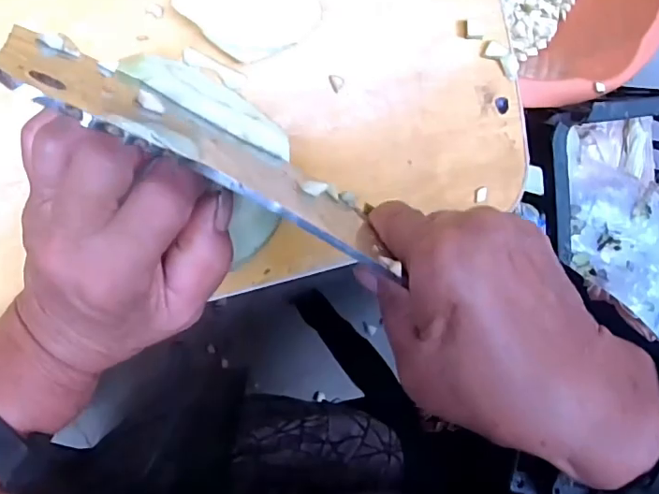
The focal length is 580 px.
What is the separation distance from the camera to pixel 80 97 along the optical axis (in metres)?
0.145

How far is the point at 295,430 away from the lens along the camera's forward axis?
34.5 cm

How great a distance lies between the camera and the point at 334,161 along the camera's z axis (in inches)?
13.07

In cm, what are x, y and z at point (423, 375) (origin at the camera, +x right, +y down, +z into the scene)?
(3.5, 4.4, 19.9)

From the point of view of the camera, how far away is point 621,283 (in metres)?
0.684

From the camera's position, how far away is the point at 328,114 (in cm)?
32.3

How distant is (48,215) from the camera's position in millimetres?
195

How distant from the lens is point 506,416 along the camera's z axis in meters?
0.186

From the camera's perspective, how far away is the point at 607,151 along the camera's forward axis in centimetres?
66.4

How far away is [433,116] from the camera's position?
0.346 meters

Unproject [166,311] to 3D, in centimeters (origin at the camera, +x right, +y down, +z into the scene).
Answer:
(-6.7, 2.7, 23.1)

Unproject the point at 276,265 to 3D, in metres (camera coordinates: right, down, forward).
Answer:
(-0.032, 0.011, 0.341)
